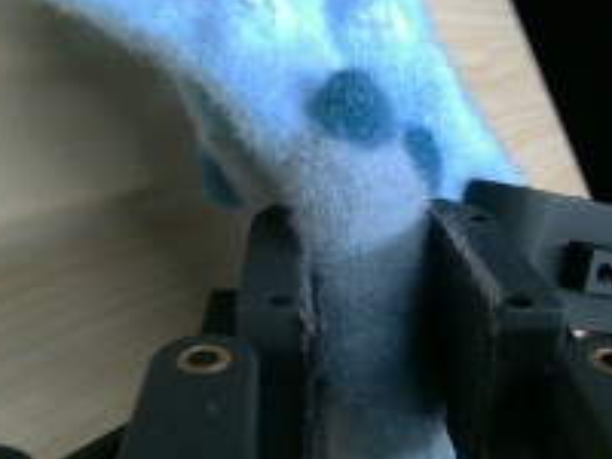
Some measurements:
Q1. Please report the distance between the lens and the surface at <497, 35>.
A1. Approximately 0.382 metres.

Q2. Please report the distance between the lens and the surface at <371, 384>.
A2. Approximately 0.085 metres.

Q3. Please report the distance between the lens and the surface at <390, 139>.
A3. Approximately 0.098 metres.

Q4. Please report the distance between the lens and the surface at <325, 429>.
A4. Approximately 0.086 metres.

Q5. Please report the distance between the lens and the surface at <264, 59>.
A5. Approximately 0.090 metres.

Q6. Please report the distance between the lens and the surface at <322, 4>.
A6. Approximately 0.101 metres.

